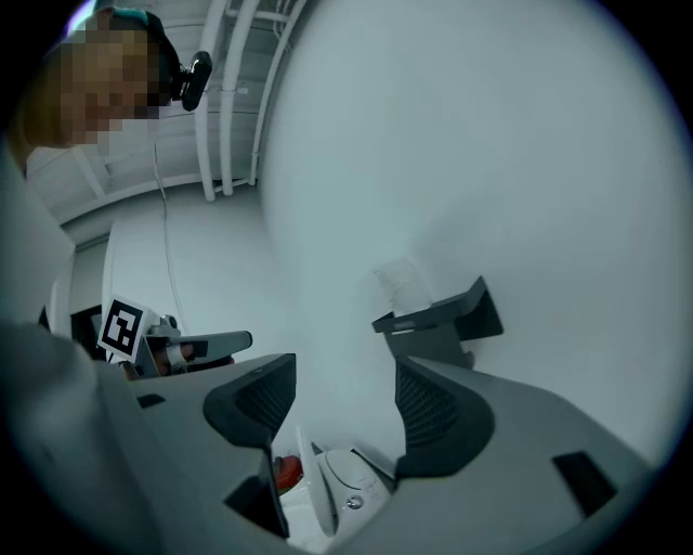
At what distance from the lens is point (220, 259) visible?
1131mm

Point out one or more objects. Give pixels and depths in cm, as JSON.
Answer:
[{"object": "roll", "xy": [405, 285], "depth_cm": 29.2}]

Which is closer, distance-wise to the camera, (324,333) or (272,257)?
(324,333)

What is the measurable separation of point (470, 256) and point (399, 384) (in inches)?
9.09

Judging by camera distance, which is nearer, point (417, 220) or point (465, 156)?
point (465, 156)

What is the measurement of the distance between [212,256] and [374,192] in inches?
54.13

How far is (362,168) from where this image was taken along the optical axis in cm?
35.6

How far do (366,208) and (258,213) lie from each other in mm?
1483

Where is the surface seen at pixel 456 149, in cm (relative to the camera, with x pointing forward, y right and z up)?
(18.8, 17.2, 19.6)

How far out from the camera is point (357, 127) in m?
0.327

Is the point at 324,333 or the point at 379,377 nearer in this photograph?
the point at 379,377

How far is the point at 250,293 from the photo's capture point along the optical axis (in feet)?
3.749

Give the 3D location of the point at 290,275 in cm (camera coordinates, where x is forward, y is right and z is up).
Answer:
(104.1, -36.1, -0.4)

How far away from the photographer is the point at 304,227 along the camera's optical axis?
699 millimetres

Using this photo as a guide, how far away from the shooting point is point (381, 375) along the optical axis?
1.559ft

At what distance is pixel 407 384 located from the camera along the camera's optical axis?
0.254 feet

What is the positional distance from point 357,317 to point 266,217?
4.161 feet

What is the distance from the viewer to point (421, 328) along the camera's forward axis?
0.707ft
